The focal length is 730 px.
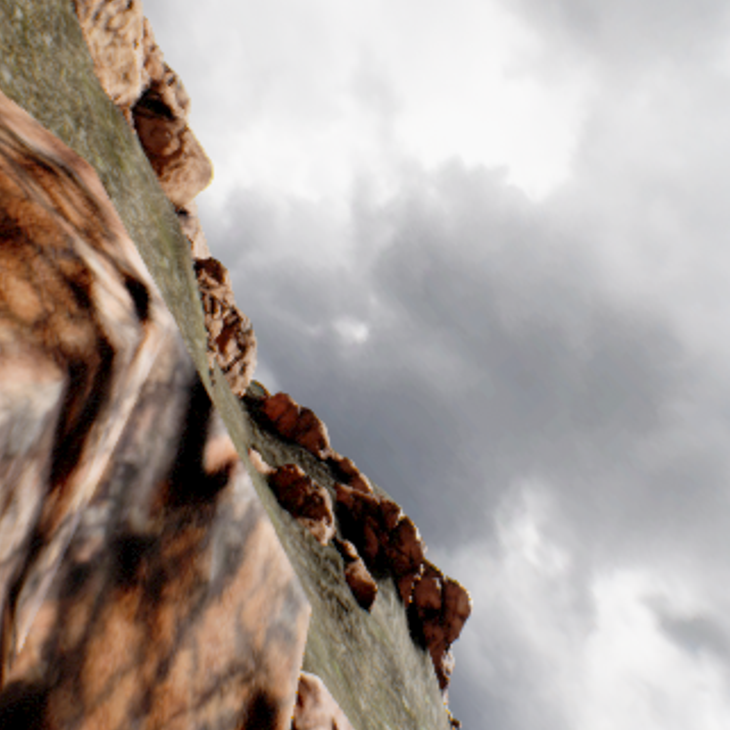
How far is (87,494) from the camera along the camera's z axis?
15.1 ft

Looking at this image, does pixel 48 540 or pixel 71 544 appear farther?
pixel 71 544

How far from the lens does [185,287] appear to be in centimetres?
5178

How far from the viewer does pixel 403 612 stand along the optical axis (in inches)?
2624

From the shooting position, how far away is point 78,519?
459 cm

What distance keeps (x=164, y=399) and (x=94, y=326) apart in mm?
1072

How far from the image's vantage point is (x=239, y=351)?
6687 cm

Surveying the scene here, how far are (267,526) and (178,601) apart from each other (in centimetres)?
100

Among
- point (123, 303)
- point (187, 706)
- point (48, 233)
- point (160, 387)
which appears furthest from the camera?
point (187, 706)

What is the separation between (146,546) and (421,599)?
7242cm

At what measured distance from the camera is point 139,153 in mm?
55760

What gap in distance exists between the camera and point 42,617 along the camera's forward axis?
14.7 feet

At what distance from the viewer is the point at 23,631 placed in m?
4.25

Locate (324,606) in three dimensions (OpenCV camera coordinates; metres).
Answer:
(-2.24, 14.51, 50.85)

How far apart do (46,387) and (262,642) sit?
11.3 feet

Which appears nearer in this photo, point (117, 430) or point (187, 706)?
point (117, 430)

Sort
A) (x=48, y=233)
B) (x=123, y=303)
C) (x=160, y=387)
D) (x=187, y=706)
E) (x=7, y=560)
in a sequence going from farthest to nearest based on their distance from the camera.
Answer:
(x=187, y=706), (x=160, y=387), (x=123, y=303), (x=48, y=233), (x=7, y=560)

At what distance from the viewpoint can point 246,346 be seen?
68116mm

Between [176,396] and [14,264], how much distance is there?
1.68 meters

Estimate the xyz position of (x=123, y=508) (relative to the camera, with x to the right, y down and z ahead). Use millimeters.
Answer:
(-1427, 791, 4910)

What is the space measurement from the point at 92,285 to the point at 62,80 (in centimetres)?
4415

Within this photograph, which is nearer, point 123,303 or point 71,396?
point 71,396

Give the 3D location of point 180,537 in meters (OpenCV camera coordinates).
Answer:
(-1.19, 1.07, 5.39)
